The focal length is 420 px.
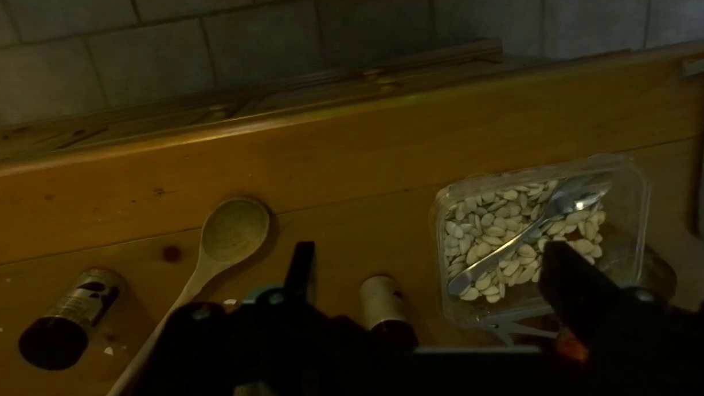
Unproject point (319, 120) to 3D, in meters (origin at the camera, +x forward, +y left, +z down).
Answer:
(0.373, 0.029, -0.068)

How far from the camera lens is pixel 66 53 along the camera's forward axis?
117.4 centimetres

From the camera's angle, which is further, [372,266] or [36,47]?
[36,47]

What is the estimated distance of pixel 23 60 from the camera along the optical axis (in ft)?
3.85

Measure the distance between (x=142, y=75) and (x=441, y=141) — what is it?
3.633 ft

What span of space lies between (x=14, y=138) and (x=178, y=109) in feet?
1.28

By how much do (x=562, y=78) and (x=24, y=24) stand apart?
1.36 metres

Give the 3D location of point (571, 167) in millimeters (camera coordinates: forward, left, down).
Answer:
(348, -181, -25)

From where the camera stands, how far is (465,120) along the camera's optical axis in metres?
0.38

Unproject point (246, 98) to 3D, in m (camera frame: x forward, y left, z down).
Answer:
(1.026, 0.257, -0.241)

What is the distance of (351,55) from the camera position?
120.9 cm

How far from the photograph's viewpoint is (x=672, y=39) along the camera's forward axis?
4.096 ft

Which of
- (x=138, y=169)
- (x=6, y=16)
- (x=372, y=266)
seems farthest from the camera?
(x=6, y=16)

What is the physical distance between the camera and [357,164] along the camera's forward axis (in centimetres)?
38.8

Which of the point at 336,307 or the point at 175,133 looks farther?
the point at 336,307

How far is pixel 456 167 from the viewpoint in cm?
39.4

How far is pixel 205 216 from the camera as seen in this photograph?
39.5 cm

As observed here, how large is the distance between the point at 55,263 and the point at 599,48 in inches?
55.39

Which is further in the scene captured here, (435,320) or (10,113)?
(10,113)

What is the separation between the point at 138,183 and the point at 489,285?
1.102ft

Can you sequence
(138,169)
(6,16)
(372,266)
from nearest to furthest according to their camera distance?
(138,169) → (372,266) → (6,16)

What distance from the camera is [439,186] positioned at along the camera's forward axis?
40.0 cm

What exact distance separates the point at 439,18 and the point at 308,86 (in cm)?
42.5
